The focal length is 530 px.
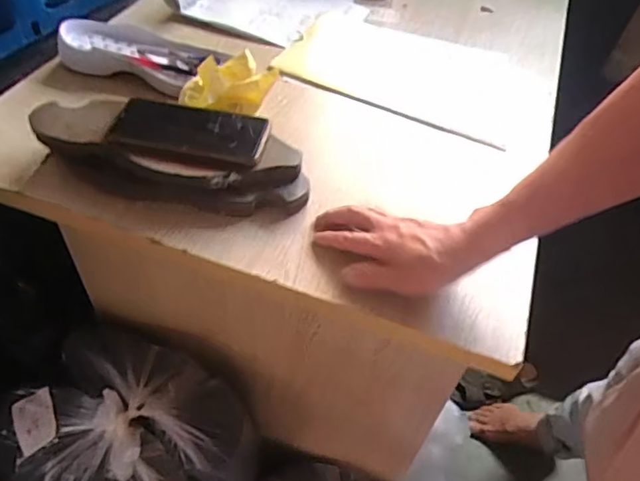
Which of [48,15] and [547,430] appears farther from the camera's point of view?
[547,430]

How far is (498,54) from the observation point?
2.773 ft

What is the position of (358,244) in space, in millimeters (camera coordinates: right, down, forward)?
(37, 4, 520)

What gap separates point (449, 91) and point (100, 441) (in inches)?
28.08

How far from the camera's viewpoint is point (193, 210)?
56.9 cm

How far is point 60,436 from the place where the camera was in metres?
0.652

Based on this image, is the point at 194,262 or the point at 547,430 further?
the point at 547,430

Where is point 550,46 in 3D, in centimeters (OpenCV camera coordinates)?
(39.0, -32.7, 89.7)

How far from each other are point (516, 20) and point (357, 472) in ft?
2.616

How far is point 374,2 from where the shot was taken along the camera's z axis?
35.26 inches

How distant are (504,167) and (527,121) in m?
0.096

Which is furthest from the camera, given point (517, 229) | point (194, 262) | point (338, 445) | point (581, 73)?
point (581, 73)

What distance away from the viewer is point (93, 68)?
0.724m

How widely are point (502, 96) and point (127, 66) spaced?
60.5 centimetres

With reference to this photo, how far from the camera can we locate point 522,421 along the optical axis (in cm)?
113.1

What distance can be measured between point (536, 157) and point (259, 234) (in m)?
0.671

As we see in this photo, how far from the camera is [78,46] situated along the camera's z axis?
2.461ft

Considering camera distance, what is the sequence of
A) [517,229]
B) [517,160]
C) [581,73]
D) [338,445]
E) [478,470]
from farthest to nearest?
[581,73]
[478,470]
[517,160]
[338,445]
[517,229]

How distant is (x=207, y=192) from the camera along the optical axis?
55.5 centimetres

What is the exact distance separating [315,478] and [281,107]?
581mm

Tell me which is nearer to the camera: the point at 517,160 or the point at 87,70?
the point at 87,70

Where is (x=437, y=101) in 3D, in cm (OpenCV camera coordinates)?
(19.4, -23.0, 87.5)

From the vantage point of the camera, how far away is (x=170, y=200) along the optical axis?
0.566m
